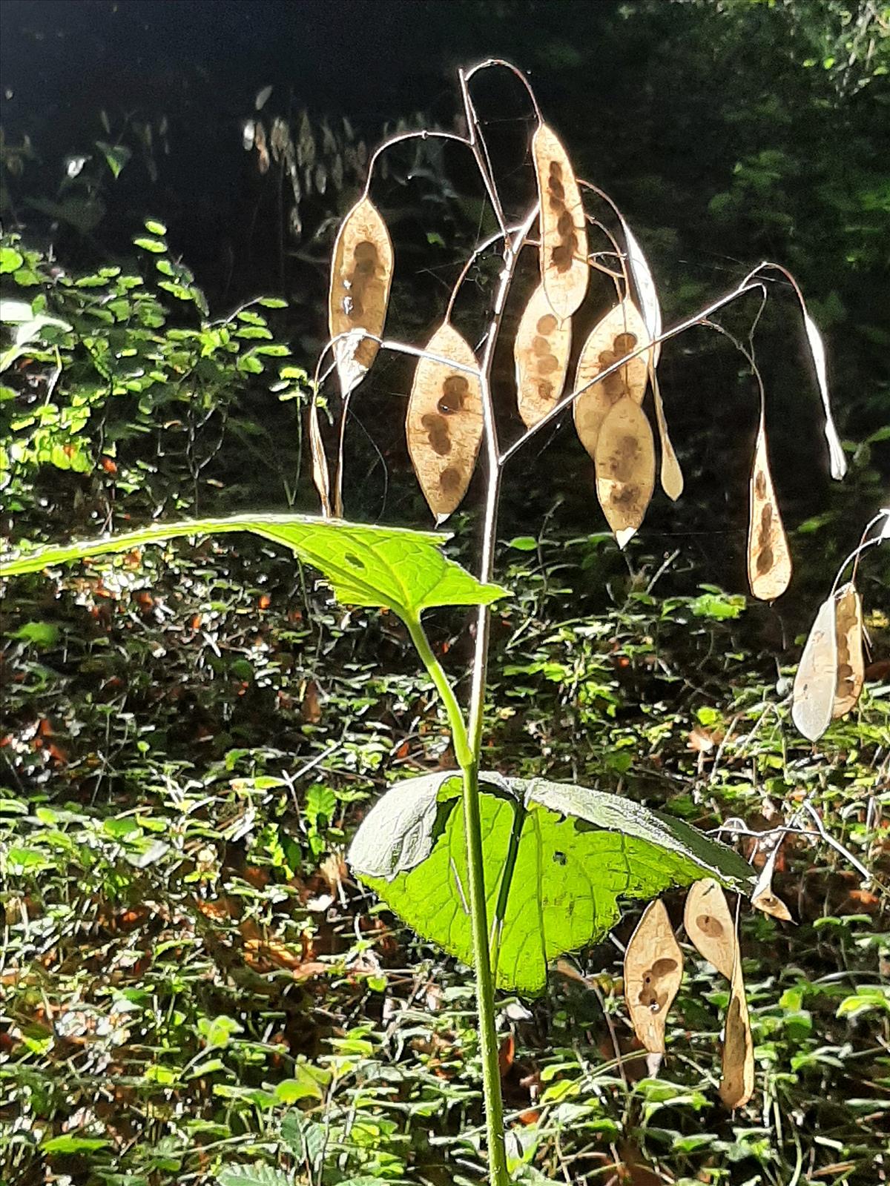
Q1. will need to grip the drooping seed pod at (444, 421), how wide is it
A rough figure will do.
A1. 2 cm

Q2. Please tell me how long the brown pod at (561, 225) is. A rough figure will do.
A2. 6 cm

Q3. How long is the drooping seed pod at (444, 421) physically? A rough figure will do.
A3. 6 cm

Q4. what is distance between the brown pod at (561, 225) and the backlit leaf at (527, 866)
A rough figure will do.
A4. 20 cm

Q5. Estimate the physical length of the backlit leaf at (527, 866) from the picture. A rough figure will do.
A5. 12 cm

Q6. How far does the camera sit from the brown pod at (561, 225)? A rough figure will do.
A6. 49 cm

